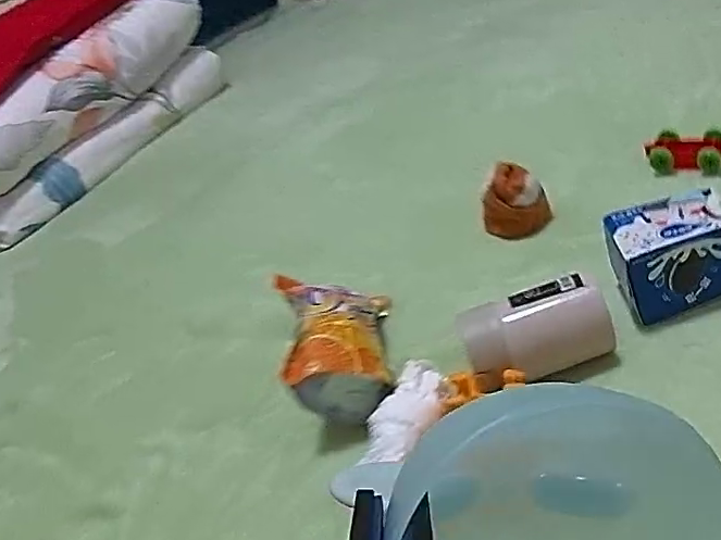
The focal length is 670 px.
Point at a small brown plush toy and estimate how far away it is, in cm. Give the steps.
Position in the image: (517, 201)
Endpoints: (517, 163), (517, 240)
Size in the image = 240 − 163 = 77 px
Real size ≈ 5.7 cm
Distance = focal length × real size / size in the image = 670 × 5.7 / 77 = 49.6 cm
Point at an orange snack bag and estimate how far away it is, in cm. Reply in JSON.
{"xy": [332, 349], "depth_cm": 36.2}
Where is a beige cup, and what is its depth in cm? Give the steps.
Position in the image: (538, 326)
Endpoints: (468, 358), (607, 308)
Size in the image = √((607 − 468)² + (358 − 308)²) = 148 px
Real size ≈ 7.6 cm
Distance = focal length × real size / size in the image = 670 × 7.6 / 148 = 34.4 cm
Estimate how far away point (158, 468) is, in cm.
41.2
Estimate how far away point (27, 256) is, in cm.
101.7
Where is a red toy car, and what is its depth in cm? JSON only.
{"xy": [690, 150], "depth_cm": 46.3}
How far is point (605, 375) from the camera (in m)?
0.336
